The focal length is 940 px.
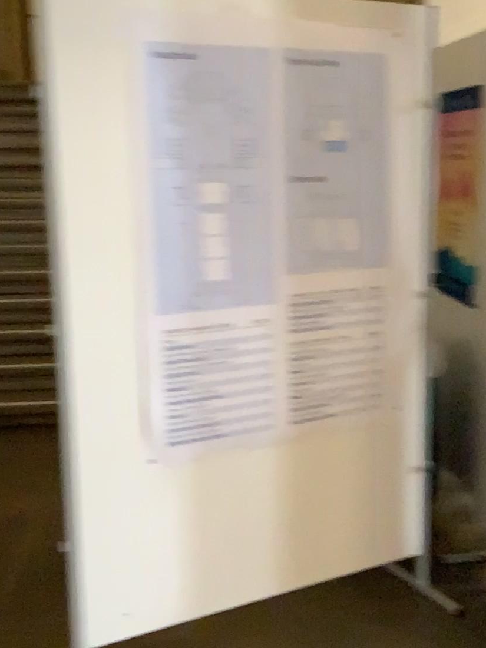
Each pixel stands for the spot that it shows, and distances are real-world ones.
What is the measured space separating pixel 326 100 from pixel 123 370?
0.98 m

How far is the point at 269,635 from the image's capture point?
2923 mm

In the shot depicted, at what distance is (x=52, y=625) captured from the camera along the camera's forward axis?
303 cm

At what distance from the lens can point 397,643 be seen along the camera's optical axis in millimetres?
2860

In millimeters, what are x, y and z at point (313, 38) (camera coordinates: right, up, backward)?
(202, 817, -2691)

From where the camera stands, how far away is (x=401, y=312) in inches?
117

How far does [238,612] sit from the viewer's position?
3.05m

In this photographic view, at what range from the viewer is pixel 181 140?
2548mm

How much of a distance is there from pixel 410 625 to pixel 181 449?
987 mm

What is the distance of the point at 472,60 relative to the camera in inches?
159

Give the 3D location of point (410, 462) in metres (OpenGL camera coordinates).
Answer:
(0.56, -0.47, -3.10)

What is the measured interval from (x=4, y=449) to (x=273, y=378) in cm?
266

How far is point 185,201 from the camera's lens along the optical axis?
2.58 meters

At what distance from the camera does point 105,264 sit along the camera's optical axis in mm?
2507

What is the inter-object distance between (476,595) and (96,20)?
2.19 meters

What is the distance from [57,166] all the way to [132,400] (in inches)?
26.0

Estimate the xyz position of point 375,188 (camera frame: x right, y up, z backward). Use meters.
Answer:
(0.40, 0.41, -2.85)
